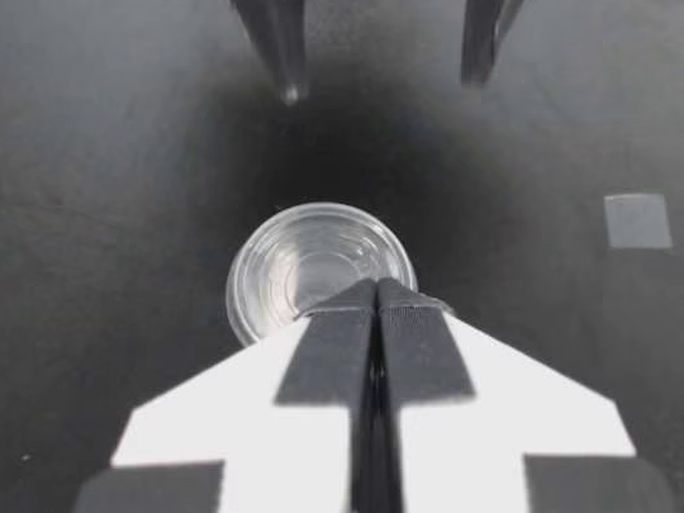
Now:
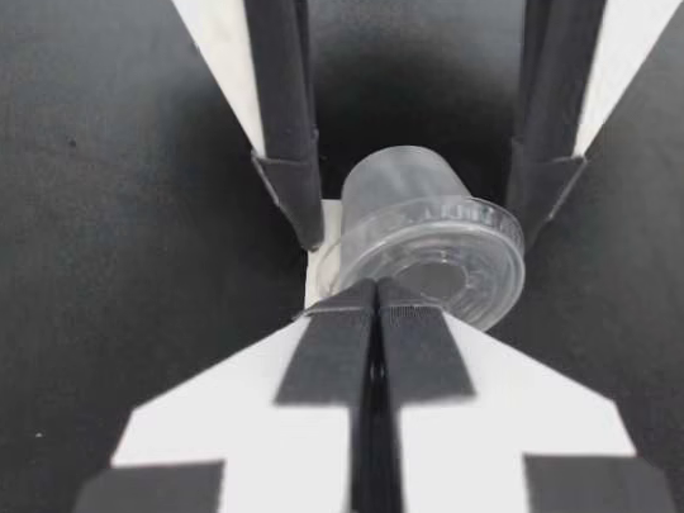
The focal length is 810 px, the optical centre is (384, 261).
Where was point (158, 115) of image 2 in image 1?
[134, 174]
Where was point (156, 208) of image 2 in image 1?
[131, 255]
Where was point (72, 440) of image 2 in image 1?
[56, 460]
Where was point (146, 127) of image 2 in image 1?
[122, 184]
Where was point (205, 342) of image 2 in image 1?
[175, 372]
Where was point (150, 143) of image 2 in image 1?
[126, 199]
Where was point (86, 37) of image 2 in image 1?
[70, 107]
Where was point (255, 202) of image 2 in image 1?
[219, 248]
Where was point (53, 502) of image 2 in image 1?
out of view
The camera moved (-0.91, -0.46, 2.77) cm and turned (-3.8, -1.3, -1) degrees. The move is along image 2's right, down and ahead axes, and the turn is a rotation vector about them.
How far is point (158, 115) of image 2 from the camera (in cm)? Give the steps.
Same point in image 1: (134, 174)
Lens distortion: small
Corrected for the turn = (134, 174) rotated by (3.8, 1.3, 1) degrees = (154, 116)
Shift in x = 154 - 158 = -4 px, too small to triangulate
Estimated depth ~ 20.7 cm
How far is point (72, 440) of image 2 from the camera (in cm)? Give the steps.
Same point in image 1: (56, 460)
Lens distortion: small
Corrected for the turn = (56, 460) rotated by (3.8, 1.3, 1) degrees = (79, 397)
Shift in y = 397 - 440 = -43 px
Pixels from centre = 397 - 261 = 136 px
Depth = (focal length * move down - pixels from centre * move ahead) / shift = (810 * (-0.46) - 136 * 2.77) / (-43) = (-372.6 - 376.72) / (-43) = -749.32 / (-43) = 17.4 cm
